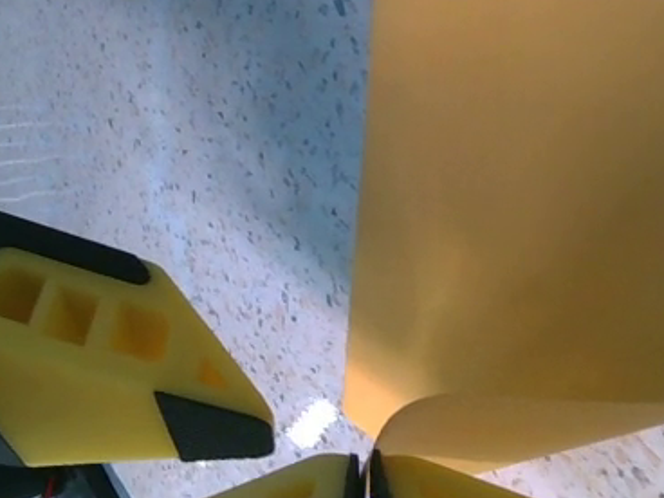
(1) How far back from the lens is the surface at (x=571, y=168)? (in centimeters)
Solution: about 10.5 centimeters
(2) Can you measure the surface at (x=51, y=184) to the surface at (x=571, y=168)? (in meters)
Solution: about 0.320 meters
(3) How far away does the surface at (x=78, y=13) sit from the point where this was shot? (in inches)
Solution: about 11.1 inches
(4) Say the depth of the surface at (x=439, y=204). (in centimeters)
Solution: about 13.1 centimeters
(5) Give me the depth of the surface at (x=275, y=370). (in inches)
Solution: about 8.0 inches
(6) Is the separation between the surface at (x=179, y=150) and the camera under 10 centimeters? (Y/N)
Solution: N
